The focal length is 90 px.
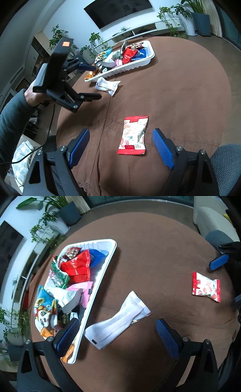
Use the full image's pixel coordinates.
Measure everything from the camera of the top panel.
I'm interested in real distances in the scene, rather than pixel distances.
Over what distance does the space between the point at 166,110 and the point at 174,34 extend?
80.17 inches

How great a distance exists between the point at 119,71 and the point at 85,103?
0.504 ft

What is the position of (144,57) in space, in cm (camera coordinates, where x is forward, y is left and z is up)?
(26.8, -7.8, 15.6)

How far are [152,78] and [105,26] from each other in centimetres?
236.3

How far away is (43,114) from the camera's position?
2.655 metres

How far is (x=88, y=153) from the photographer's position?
0.160 meters

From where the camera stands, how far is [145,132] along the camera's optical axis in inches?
5.44

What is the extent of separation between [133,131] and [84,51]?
2.469 m

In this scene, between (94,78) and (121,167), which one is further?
(94,78)

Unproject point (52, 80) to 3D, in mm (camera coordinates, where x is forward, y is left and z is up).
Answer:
(129, 122, 44)

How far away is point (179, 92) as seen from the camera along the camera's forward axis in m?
0.146

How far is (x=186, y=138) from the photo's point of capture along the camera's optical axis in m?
0.097

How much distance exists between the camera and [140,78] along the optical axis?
225mm

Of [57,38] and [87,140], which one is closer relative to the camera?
[87,140]

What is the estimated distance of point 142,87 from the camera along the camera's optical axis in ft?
0.665

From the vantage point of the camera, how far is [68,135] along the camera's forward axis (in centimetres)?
22.9

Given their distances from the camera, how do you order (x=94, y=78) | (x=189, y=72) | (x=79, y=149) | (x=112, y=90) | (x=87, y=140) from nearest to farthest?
(x=79, y=149) < (x=87, y=140) < (x=189, y=72) < (x=112, y=90) < (x=94, y=78)
